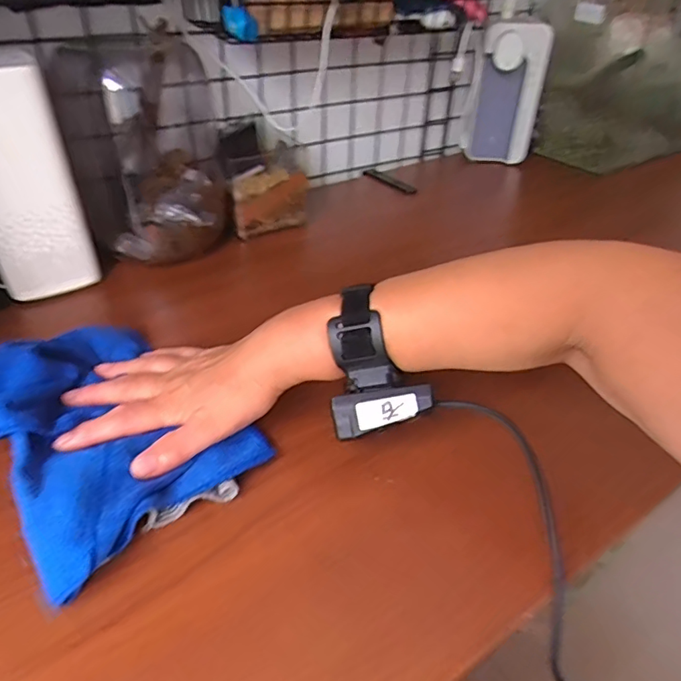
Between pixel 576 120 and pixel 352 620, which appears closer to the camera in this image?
pixel 352 620

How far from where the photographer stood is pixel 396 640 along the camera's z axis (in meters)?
0.27

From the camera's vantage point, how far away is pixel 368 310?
34.0 cm

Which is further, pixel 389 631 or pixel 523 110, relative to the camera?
pixel 523 110

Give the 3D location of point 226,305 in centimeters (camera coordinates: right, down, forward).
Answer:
(-13.2, -4.0, 61.1)

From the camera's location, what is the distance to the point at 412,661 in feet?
0.88

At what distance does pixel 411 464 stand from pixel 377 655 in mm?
128

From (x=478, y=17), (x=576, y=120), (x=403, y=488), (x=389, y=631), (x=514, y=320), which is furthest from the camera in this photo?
(x=576, y=120)

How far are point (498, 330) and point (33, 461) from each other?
309 millimetres

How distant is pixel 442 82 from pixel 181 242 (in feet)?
1.58

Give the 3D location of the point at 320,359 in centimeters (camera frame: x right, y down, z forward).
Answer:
(-1.3, 1.3, 34.8)

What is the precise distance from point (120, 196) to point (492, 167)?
1.854 feet

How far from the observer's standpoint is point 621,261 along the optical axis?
0.925ft

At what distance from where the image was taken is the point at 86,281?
1.788 feet

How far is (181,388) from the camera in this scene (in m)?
0.38

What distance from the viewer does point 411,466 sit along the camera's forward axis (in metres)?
0.37

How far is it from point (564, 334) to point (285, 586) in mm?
211

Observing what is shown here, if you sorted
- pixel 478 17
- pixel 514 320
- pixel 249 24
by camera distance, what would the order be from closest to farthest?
pixel 514 320 → pixel 249 24 → pixel 478 17

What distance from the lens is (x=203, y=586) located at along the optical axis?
0.29 metres

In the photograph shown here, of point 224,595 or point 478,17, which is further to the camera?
point 478,17

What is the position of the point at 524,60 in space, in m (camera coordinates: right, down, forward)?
(0.253, -0.384, 0.725)

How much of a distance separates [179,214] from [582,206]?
692 mm

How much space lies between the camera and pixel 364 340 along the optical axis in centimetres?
33.6
